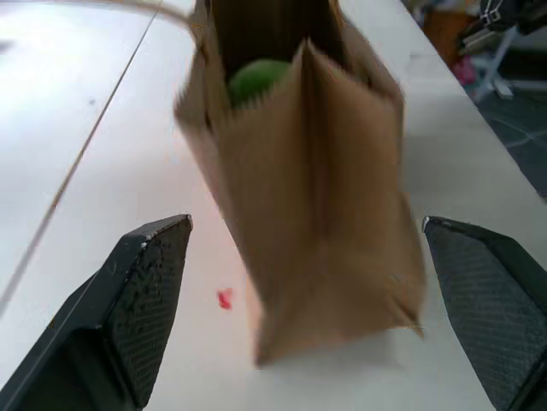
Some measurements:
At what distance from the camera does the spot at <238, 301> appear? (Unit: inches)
about 7.5 inches
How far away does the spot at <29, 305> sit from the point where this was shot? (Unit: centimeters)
about 20.2 centimeters
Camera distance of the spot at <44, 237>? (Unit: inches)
about 9.1 inches
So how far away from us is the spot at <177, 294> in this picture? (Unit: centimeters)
about 9.0 centimeters
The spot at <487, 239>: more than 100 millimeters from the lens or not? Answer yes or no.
no
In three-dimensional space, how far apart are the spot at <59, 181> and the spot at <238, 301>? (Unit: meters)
about 0.182 meters
